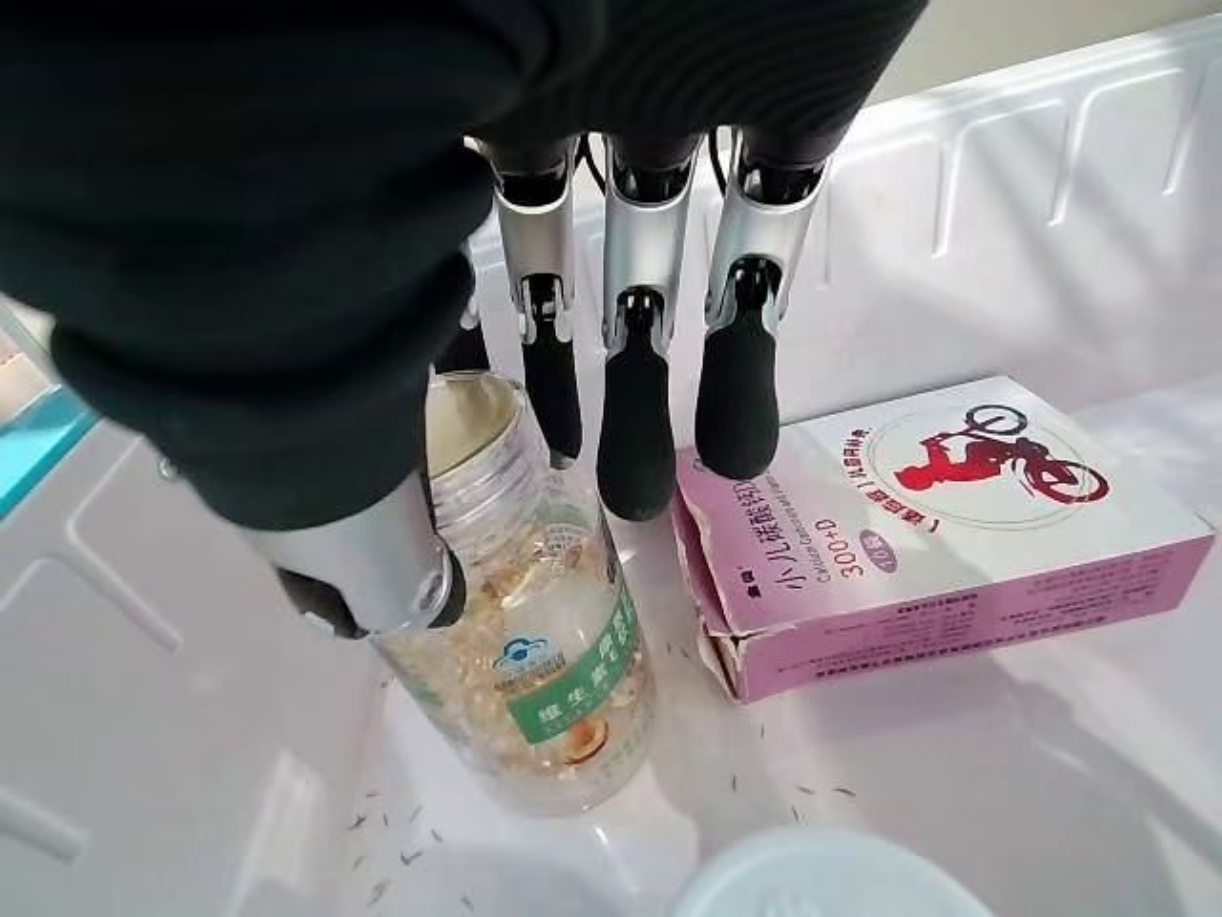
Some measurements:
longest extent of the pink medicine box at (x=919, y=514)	4.5 in
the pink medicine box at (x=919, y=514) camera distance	5.9 in
